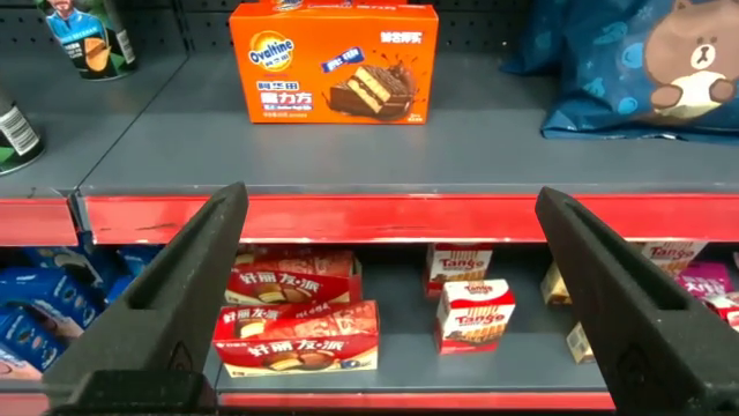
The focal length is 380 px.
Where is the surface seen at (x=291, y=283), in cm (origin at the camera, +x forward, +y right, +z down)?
(65.9, -13.7, 13.3)

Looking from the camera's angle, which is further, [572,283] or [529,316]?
[529,316]

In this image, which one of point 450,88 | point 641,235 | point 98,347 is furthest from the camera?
point 450,88

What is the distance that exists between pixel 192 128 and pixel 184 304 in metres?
0.360

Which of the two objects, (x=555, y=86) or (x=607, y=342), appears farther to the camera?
(x=555, y=86)

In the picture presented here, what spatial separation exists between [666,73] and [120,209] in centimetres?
48.6

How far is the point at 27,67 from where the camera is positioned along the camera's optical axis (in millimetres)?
487

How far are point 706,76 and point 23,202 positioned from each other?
0.592m

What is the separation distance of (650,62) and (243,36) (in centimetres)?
36.7

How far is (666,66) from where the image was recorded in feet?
1.088

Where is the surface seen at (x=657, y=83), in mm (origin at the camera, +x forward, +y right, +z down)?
(336, 257, -111)

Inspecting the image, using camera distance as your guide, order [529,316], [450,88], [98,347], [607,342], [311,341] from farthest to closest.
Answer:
[529,316]
[311,341]
[450,88]
[607,342]
[98,347]

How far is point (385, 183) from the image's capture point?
1.091 ft

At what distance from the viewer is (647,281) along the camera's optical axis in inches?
3.36

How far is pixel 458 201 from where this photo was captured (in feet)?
1.046

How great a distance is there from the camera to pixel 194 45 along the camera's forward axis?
0.524m

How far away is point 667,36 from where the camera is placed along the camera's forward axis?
0.327 metres

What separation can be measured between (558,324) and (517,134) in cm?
47.9

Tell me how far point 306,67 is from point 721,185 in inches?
15.15

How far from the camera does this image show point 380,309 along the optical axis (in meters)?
0.716

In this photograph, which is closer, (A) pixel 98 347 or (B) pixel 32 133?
(A) pixel 98 347

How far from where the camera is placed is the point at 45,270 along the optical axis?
0.617 m

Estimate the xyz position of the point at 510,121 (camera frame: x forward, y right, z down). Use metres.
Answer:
(0.409, 0.153, -0.093)
